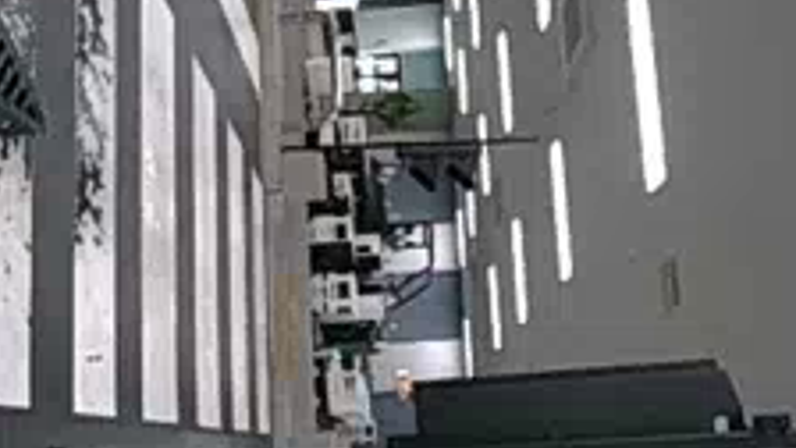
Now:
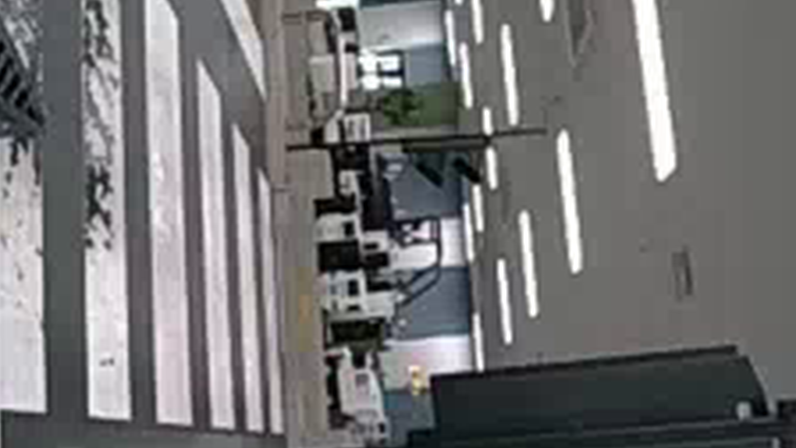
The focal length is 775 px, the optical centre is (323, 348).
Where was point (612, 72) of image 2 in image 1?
[606, 83]
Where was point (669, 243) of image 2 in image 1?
[659, 254]
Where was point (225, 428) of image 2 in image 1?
[211, 427]
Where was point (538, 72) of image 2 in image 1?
[532, 82]
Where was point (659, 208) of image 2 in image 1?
[648, 219]
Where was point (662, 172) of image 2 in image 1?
[652, 184]
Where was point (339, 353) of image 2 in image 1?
[328, 355]
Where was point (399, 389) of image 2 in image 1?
[388, 392]
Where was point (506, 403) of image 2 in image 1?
[487, 412]
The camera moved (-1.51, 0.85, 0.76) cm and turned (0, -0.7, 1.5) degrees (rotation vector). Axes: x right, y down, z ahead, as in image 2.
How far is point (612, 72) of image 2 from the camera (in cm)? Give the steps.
Match in image 1: (606, 83)
Lens distortion: small
Corrected for the turn = (606, 83) rotated by (0, 0.7, -1.5) degrees = (610, 74)
Shift in x = 610 - 612 = -2 px, too small to triangulate
Estimated depth ≈ 497.1 cm
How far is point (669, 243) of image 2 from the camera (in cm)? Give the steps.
Match in image 1: (659, 254)
Lens distortion: small
Corrected for the turn = (659, 254) rotated by (0, 0.7, -1.5) degrees = (668, 245)
Shift in y = 245 - 243 = 2 px, too small to triangulate
Estimated depth ≈ 425.5 cm
